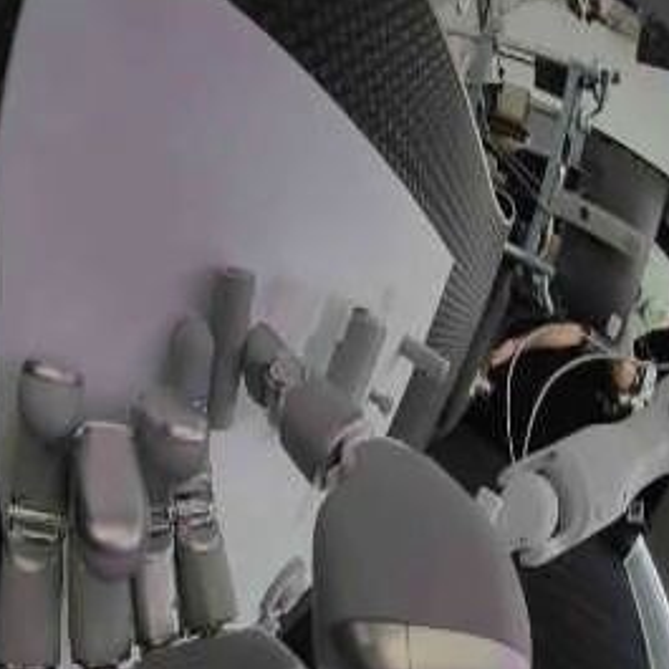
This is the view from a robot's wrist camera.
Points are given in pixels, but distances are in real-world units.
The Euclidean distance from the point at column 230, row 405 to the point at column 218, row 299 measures 3.8 cm.
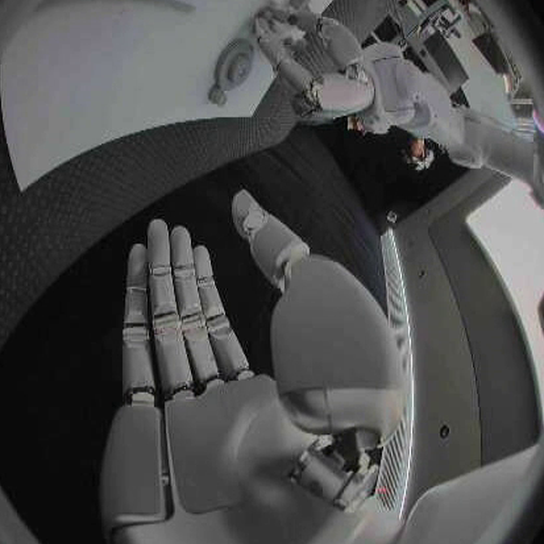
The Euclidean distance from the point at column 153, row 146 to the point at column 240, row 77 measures 13.7 cm.
